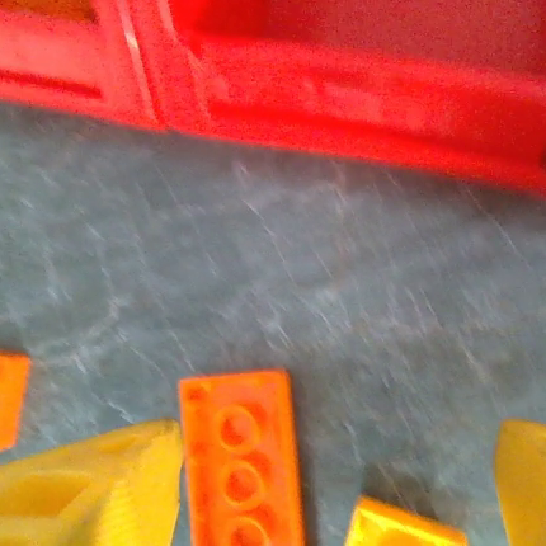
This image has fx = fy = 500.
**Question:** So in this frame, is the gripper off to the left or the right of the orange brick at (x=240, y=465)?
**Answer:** Right

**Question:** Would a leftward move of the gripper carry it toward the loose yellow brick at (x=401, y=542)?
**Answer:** No

